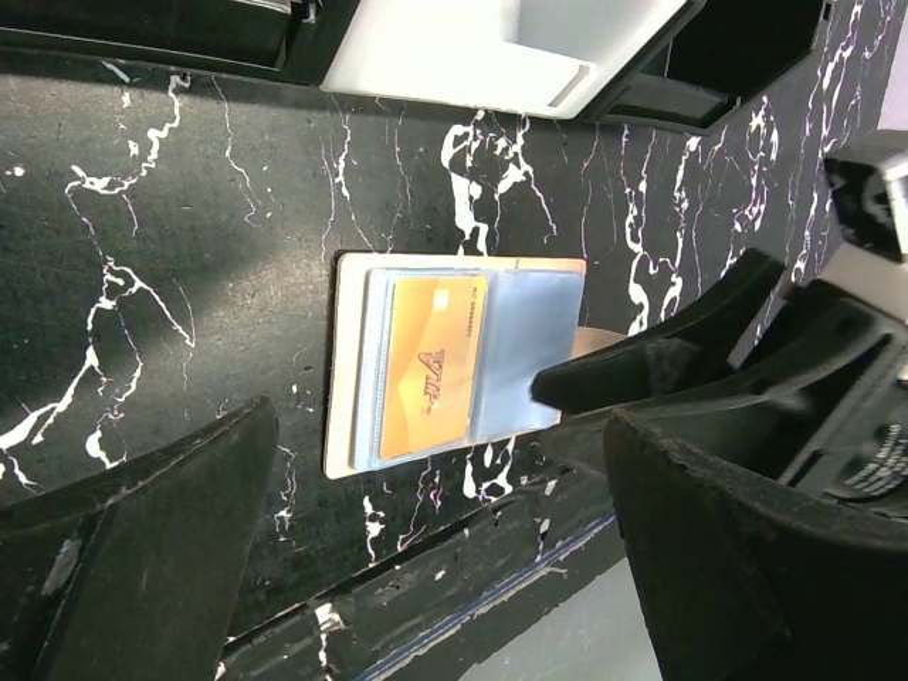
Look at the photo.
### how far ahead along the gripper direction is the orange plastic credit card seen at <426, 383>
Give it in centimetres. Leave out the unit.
7.4

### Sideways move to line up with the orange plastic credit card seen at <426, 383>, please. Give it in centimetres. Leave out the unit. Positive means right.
-0.7

